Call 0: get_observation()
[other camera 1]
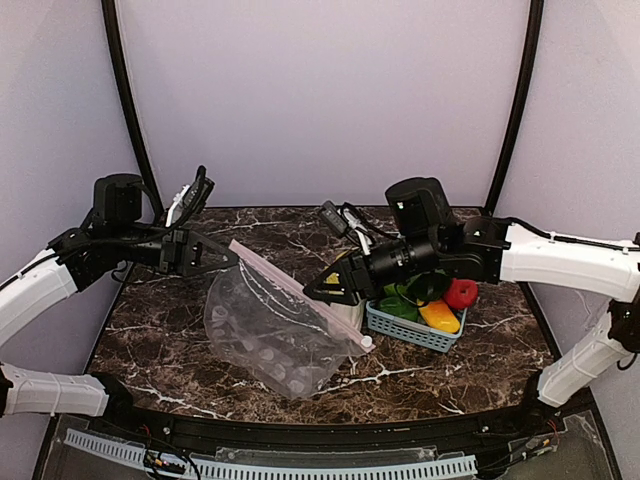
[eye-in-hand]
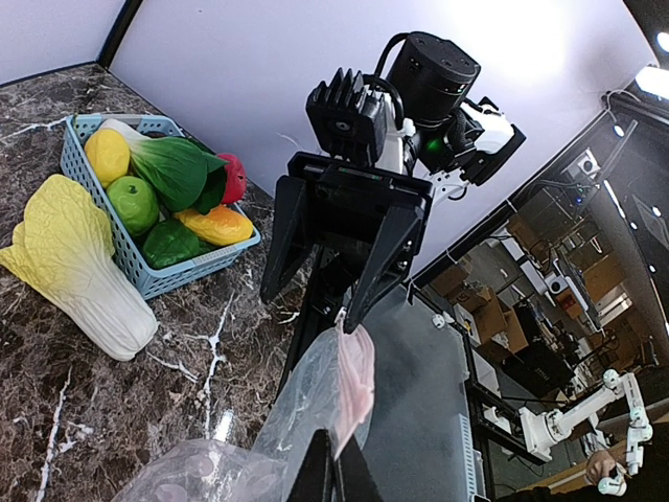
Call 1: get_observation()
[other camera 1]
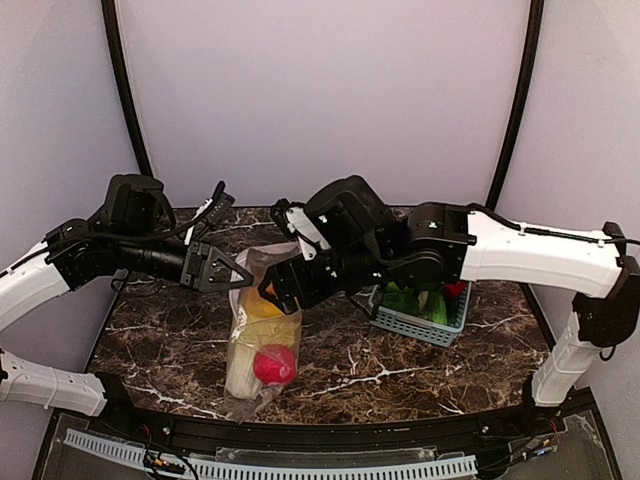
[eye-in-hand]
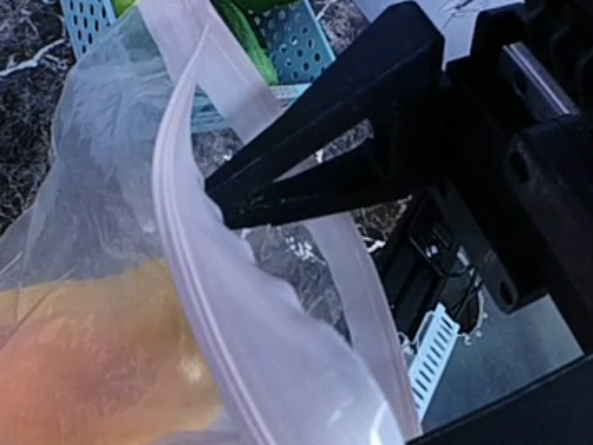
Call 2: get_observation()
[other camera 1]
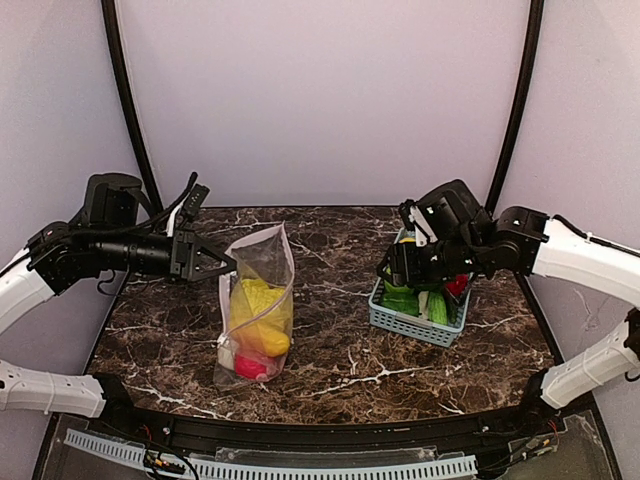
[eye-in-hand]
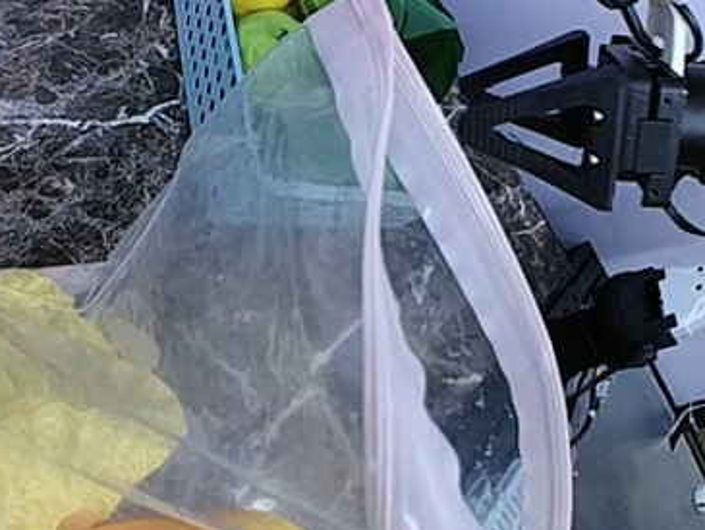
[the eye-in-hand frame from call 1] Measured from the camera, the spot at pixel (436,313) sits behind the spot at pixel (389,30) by 17.4 inches.
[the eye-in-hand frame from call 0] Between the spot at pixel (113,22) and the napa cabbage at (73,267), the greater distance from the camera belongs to the spot at pixel (113,22).
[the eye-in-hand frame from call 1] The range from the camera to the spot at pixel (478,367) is 23.3 inches.
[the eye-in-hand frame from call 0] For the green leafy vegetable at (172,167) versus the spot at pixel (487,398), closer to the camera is the green leafy vegetable at (172,167).
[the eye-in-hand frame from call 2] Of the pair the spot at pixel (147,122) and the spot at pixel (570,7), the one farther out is the spot at pixel (570,7).
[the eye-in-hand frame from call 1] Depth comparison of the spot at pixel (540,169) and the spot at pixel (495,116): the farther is the spot at pixel (495,116).
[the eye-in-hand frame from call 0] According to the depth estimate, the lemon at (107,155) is 15.1 inches from the camera.
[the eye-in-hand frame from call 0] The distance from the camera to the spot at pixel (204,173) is 15.9 inches.
